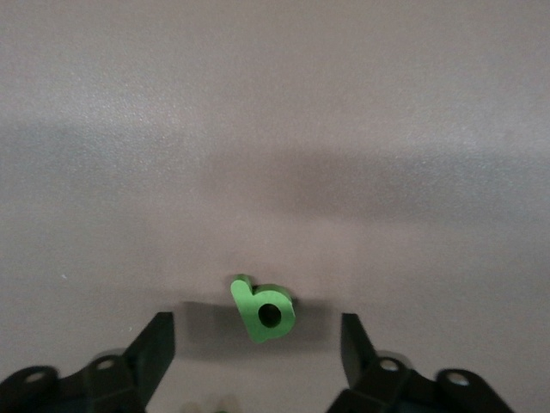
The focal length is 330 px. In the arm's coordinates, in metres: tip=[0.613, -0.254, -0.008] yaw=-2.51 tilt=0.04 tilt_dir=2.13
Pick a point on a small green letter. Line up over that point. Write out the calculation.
Small green letter: pixel (263, 310)
Going straight down, the gripper lands at: (256, 336)
Offset right in the picture: about 0.003 m
Offset up in the picture: about 0.015 m
Picture right, in the arm's axes = (cos(yaw), sin(yaw)) = (cos(-2.51), sin(-2.51)) = (-0.807, -0.590)
Picture up, in the arm's axes = (-sin(yaw), cos(yaw)) = (0.590, -0.807)
Move = offset right * picture right + offset up * picture up = 0.003 * (-0.807, -0.590) + 0.015 * (0.590, -0.807) = (0.006, -0.014) m
Goal = tip + move = (0.613, -0.254) + (0.006, -0.014) = (0.619, -0.268) m
Length of the move = sqrt(0.006^2 + (-0.014)^2) = 0.015 m
Already lined up (within 0.02 m)? 0.015 < 0.02, so yes
